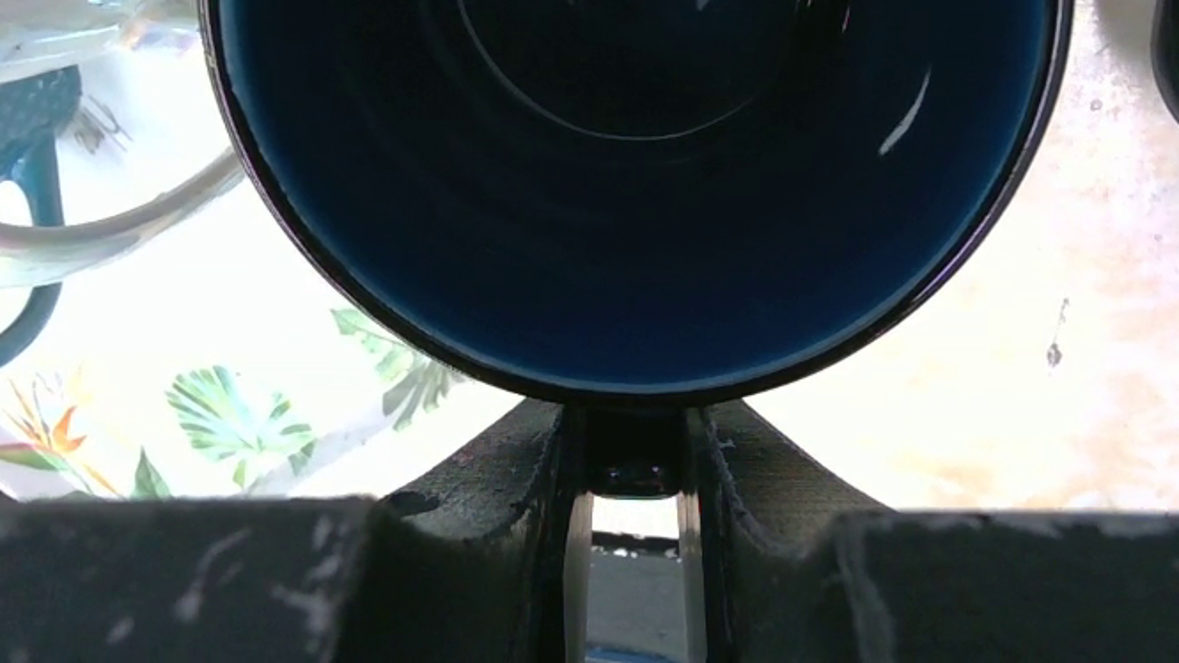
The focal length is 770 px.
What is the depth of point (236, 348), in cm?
28.3
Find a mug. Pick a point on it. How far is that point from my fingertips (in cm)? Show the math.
Where the fingertips would meet: pixel (639, 348), depth ≈ 14.9 cm
Mug: pixel (635, 135), depth ≈ 14.5 cm
Ahead = object depth - fingertip depth = 14.5 - 14.9 = -0.4 cm
Right of the fingertips ≈ -0.1 cm
Down from the fingertips ≈ -4.1 cm
Total distance = √(ahead² + right² + down²) = √((-0.4)² + (-0.1)² + (-4.1)²) = 4.1 cm
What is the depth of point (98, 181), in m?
0.260
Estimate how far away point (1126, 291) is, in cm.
19.4
